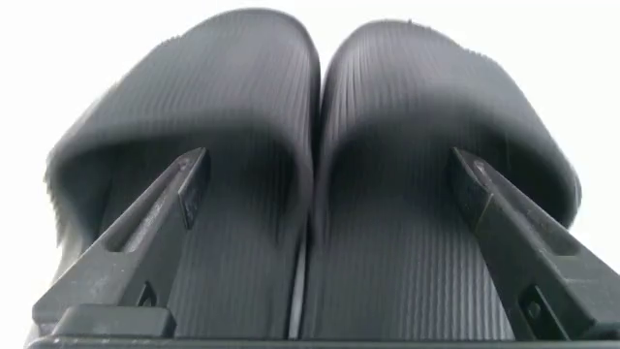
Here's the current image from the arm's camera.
the surface at column 21, row 126 depth value (cm): 23.8
range to the surface at column 506, row 51 (cm): 25.2
the surface at column 31, row 129 observed depth (cm): 23.8
Euclidean distance the surface at column 31, row 129 to the surface at column 28, row 88 (cm): 3.9
camera range to the surface at column 80, row 87 (cm): 25.7
camera range to the surface at column 46, row 45 (cm): 22.7
